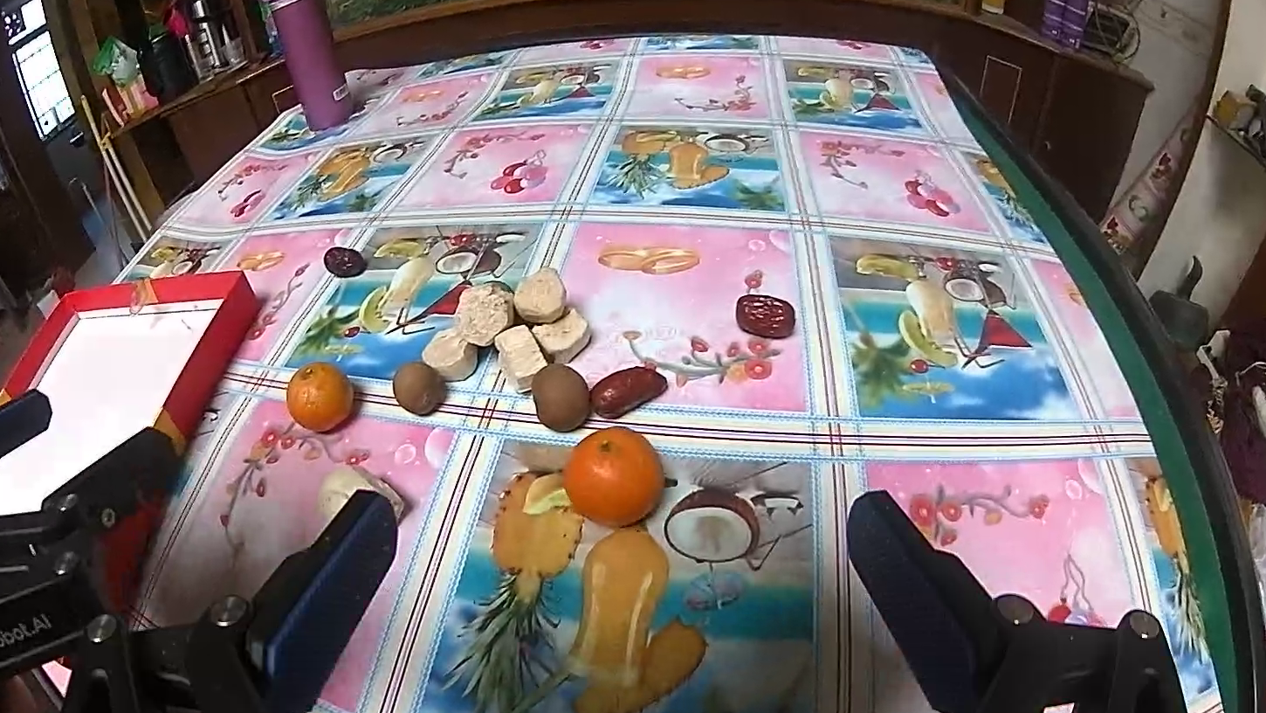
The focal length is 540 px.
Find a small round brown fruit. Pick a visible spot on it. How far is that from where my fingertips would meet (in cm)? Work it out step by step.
Where the fingertips would meet: pixel (627, 486), depth ≈ 12.9 cm
Small round brown fruit: pixel (558, 388), depth ≈ 20.5 cm
Ahead = object depth - fingertip depth = 20.5 - 12.9 = 7.6 cm
Right of the fingertips ≈ -2.6 cm
Down from the fingertips ≈ -1.7 cm
Straight-line distance = sqrt(ahead^2 + right^2 + down^2) = sqrt(7.6^2 + (-2.6)^2 + (-1.7)^2) = 8.2 cm
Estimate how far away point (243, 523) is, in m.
0.186
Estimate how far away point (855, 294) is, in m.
0.258
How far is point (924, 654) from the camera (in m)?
0.069
